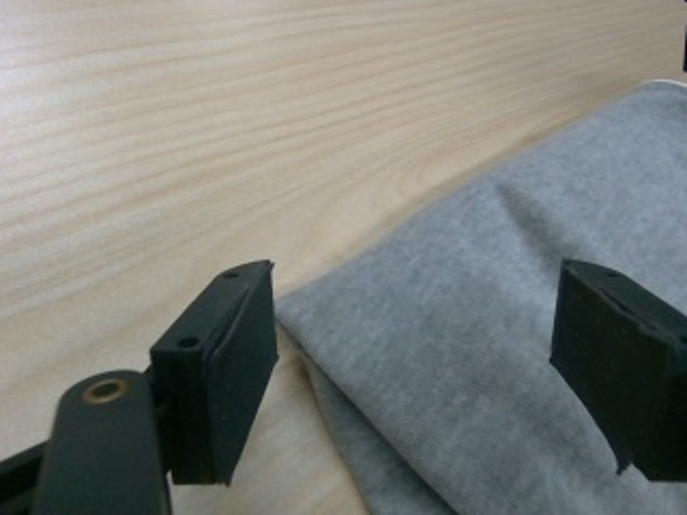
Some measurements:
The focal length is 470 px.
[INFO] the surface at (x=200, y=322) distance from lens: 74 millimeters
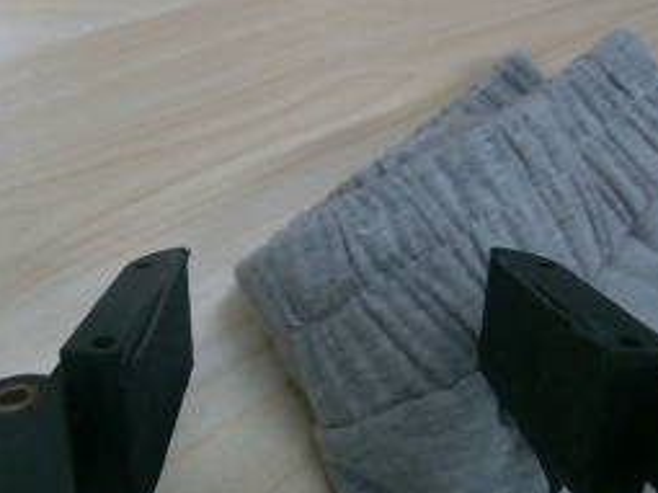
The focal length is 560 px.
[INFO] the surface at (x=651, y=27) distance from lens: 254 millimeters
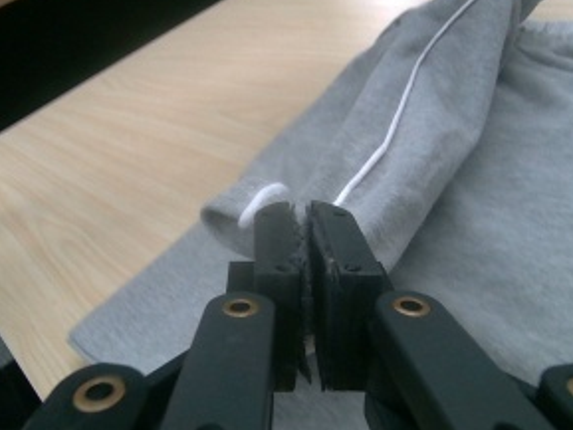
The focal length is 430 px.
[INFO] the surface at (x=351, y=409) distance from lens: 173 millimeters
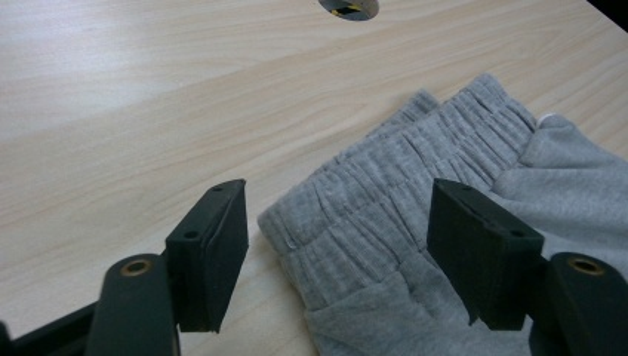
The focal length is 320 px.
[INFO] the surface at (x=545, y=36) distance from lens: 285 millimeters
